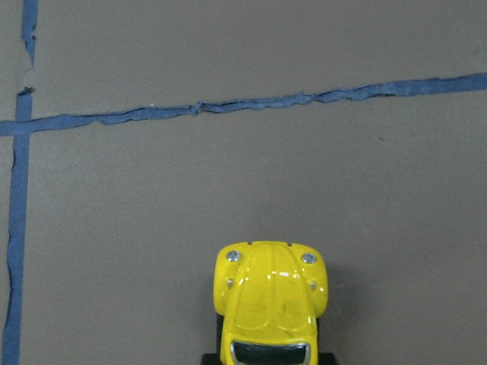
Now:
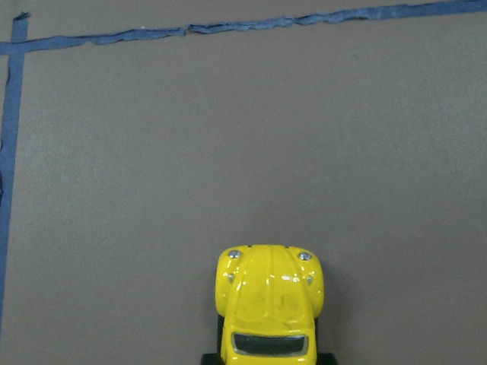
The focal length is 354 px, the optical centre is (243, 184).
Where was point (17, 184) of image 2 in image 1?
[28, 280]
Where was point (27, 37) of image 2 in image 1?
[31, 115]
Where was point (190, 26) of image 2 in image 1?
[202, 104]
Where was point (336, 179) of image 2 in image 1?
[360, 281]
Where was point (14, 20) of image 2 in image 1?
[18, 95]
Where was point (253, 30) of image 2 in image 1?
[269, 109]
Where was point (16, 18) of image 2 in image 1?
[20, 93]
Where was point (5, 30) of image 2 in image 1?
[9, 107]
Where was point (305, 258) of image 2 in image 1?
moved
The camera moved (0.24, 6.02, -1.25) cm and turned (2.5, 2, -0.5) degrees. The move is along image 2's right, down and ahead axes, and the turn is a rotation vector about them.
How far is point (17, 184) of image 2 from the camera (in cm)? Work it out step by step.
In image 1: (28, 280)
Lens distortion: small
With the camera's turn undone = (28, 280) rotated by (-2.5, -2, 0.5) degrees = (7, 297)
Disparity in y = 297 - 184 = 113 px
Pixels from centre = 297 - 184 = 113 px
Depth = (focal length * move down - pixels from centre * move ahead) / disparity = (354 * 6.02 - 113 * (-1.25)) / 113 = (2131.08 - (-141.25)) / 113 = 2272.33 / 113 = 20.1 cm
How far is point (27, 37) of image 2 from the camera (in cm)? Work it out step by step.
In image 1: (31, 115)
Lens distortion: small
With the camera's turn undone = (31, 115) rotated by (-2.5, -2, 0.5) degrees = (16, 128)
Disparity in y = 128 - 37 = 91 px
Pixels from centre = 128 - 184 = -56 px
Depth = (focal length * move down - pixels from centre * move ahead) / disparity = (354 * 6.02 - (-56) * (-1.25)) / 91 = (2131.08 - 70) / 91 = 2061.08 / 91 = 22.6 cm
